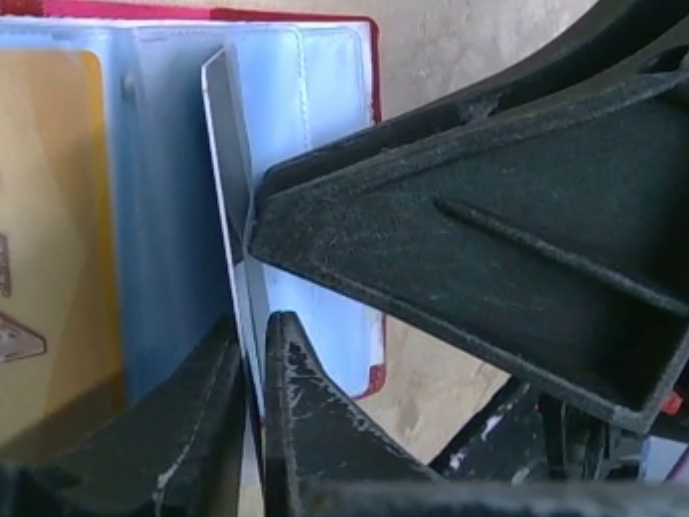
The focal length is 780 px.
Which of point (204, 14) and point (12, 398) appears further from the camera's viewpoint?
point (204, 14)

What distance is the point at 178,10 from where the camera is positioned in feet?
0.511

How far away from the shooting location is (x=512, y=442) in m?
0.321

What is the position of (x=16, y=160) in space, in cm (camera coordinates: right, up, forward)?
(-5.3, 1.6, 12.2)

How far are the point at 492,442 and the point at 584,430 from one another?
0.258 feet

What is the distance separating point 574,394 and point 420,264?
37mm

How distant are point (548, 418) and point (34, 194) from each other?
27.0cm

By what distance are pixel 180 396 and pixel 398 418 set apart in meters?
0.160

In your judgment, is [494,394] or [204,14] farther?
[494,394]

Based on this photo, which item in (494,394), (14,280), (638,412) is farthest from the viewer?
(494,394)

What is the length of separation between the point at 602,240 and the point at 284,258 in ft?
0.193

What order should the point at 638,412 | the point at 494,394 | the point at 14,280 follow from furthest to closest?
the point at 494,394
the point at 638,412
the point at 14,280

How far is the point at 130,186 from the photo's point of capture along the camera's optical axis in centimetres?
14.3

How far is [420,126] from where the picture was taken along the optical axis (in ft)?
0.558

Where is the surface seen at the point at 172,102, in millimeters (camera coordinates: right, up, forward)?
(-34, 31, 150)

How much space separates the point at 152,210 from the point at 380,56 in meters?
0.099

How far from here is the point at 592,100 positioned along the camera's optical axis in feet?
0.443

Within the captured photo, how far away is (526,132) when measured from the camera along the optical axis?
0.455ft

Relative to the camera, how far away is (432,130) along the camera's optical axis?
6.72 inches

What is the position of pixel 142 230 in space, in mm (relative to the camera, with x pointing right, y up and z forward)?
(-39, 5, 146)

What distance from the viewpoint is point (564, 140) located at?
5.57 inches

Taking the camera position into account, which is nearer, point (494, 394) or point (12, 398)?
point (12, 398)

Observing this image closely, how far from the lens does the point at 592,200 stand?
0.473 feet
